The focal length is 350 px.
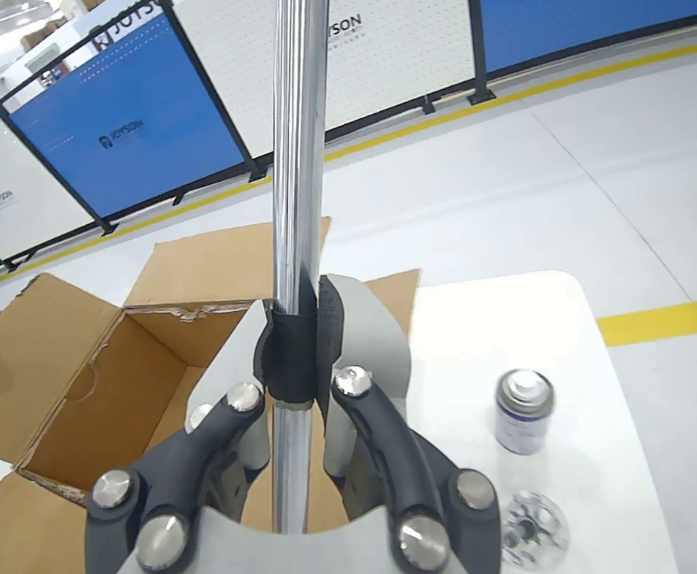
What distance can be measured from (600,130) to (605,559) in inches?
72.95

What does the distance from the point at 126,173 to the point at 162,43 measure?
98.1 cm

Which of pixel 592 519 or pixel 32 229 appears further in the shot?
pixel 32 229

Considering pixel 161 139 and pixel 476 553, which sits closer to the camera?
pixel 476 553

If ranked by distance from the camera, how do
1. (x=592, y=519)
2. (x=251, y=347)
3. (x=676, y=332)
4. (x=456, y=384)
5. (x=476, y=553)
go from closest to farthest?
(x=476, y=553)
(x=251, y=347)
(x=592, y=519)
(x=456, y=384)
(x=676, y=332)

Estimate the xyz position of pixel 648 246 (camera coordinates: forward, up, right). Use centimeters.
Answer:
(117.2, 12.1, 94.1)

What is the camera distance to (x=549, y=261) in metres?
1.247

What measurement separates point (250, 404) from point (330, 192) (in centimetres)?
197.3

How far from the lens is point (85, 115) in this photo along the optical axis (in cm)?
208.7

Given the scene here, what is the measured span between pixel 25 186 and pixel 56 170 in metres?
0.334

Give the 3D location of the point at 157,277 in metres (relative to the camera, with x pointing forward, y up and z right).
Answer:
(0.473, 0.007, -0.272)

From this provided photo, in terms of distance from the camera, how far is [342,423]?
84mm

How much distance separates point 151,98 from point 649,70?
2.775 meters

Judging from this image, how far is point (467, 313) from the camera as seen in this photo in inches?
18.98

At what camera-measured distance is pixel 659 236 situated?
1184mm

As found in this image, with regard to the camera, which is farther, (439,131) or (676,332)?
(439,131)

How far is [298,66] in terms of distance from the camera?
0.101m

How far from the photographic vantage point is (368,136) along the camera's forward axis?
2281 mm

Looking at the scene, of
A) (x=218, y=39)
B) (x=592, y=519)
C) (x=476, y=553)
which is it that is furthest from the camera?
(x=218, y=39)

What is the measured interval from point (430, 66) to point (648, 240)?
1501 mm

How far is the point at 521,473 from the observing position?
1.140 ft

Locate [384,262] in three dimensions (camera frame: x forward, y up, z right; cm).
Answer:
(148.4, 7.5, 13.4)

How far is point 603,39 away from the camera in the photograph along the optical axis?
6.435ft
